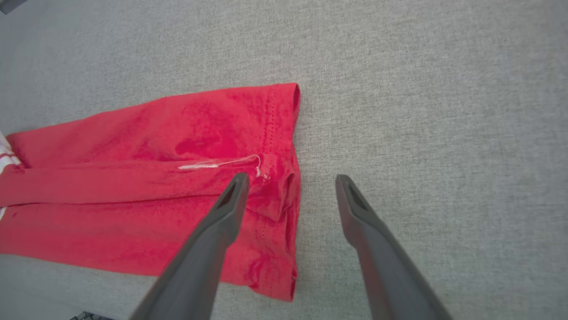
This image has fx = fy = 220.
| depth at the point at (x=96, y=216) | 17.2 cm. |
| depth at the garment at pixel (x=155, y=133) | 15.6 cm. |
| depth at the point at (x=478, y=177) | 11.4 cm. |
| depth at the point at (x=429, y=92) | 12.7 cm. |
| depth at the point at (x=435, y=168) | 12.0 cm. |
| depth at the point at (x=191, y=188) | 14.6 cm. |
